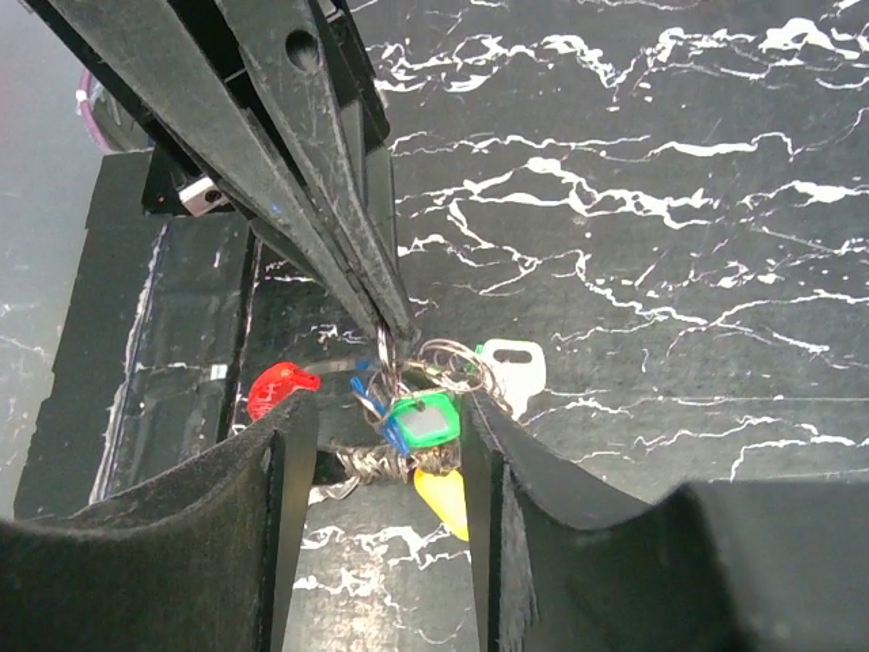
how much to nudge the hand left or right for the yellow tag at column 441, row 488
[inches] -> right: 0.8 in
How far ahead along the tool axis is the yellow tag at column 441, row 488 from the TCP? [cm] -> around 4.6 cm
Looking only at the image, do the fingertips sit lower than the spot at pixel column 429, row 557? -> no
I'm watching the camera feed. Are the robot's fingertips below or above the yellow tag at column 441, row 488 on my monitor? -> above
